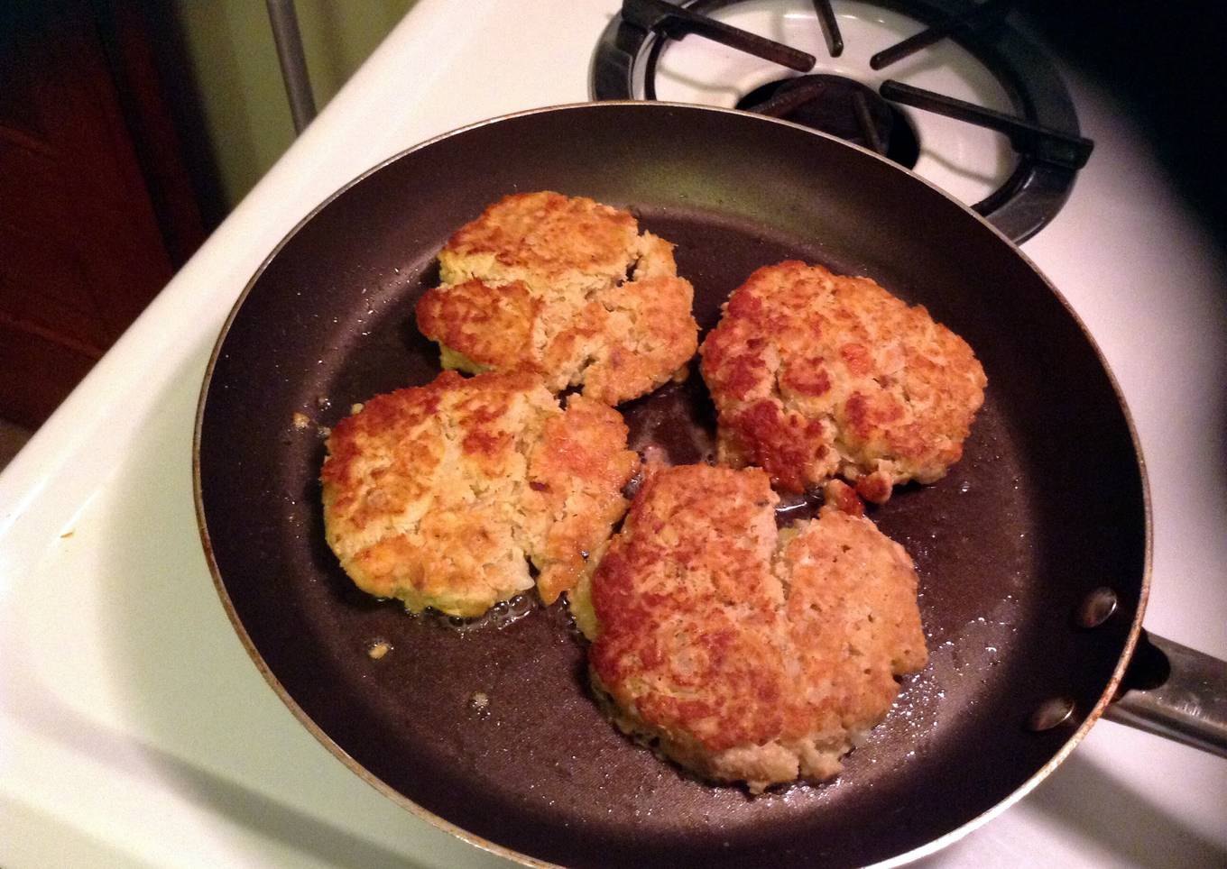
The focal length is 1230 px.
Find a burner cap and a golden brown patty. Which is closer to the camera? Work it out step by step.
Burner cap: pixel (838, 113), depth ≈ 49.2 cm
Golden brown patty: pixel (749, 626), depth ≈ 36.5 cm
Comparison: 36.5 < 49.2
Closer: golden brown patty
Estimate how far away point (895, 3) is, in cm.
51.3
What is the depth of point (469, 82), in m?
0.484
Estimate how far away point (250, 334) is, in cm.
40.2
